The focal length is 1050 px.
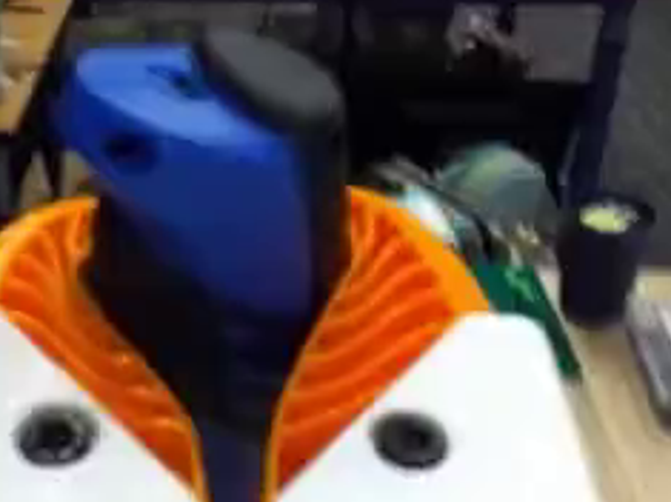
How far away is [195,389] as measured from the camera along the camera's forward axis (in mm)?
170

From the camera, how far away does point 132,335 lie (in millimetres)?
168

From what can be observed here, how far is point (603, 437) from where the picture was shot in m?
0.817

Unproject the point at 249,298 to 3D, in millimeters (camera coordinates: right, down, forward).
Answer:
(-14, 7, 165)

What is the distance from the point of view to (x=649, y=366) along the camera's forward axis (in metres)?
0.861

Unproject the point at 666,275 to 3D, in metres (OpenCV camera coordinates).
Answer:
(0.290, 0.019, 0.978)

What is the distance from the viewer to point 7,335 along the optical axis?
14.6 cm

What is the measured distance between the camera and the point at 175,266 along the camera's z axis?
16.3 cm

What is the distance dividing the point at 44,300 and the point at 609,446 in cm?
70.3

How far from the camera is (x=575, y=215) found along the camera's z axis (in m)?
0.896

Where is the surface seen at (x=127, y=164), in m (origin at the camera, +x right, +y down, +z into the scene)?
(-0.032, -0.013, 0.159)

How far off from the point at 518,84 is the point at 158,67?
216.7 centimetres

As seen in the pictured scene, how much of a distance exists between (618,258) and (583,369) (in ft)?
0.312

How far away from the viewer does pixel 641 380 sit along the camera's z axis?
87.8 centimetres

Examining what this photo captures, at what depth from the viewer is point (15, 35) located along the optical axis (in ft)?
5.450

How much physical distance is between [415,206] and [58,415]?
3.190 feet

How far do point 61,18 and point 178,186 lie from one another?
169.8cm
